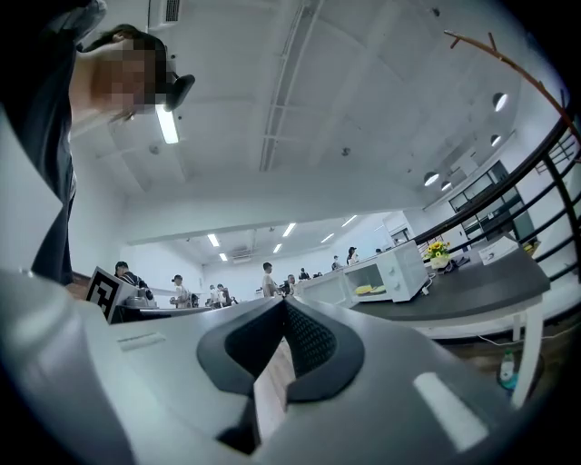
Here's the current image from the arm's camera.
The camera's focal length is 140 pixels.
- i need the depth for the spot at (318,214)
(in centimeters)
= 283.9
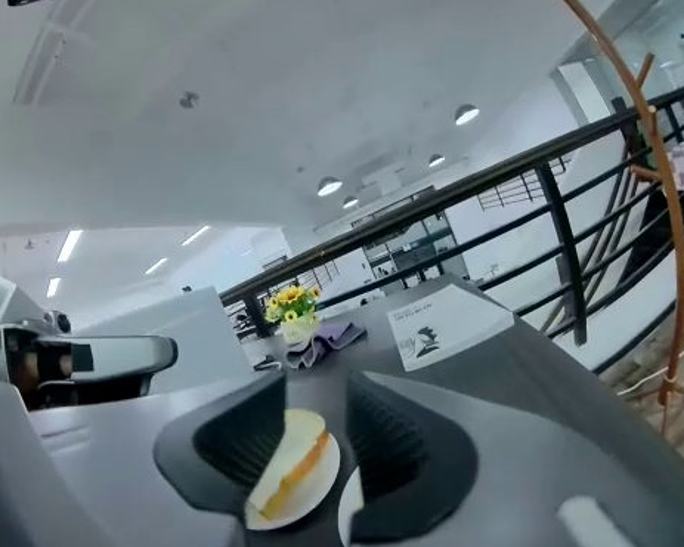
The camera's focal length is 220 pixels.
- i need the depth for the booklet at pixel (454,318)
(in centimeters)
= 39.4
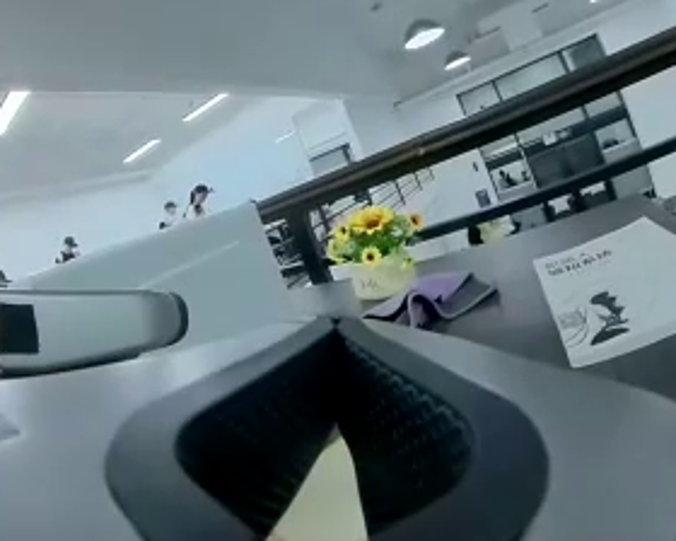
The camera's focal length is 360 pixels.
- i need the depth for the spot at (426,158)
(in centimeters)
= 84.0
